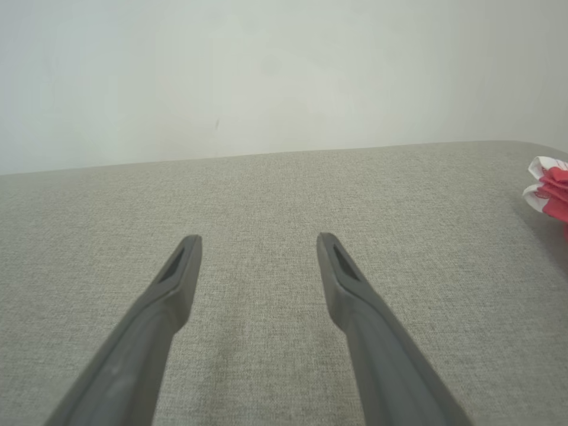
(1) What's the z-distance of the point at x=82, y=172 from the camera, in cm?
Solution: The point at x=82, y=172 sits 37.7 centimetres from the camera.
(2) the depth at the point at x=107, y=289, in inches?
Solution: The camera is separated from the point at x=107, y=289 by 7.3 inches.
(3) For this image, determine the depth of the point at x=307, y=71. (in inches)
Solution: The distance between the lens and the point at x=307, y=71 is 19.3 inches.
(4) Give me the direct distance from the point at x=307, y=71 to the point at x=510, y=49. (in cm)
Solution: Taking depth into account, the point at x=307, y=71 and the point at x=510, y=49 are 31.8 centimetres apart.
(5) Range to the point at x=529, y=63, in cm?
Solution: The distance from the camera to the point at x=529, y=63 is 47.8 centimetres.
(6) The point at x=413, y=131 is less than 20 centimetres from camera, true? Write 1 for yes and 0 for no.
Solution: 0
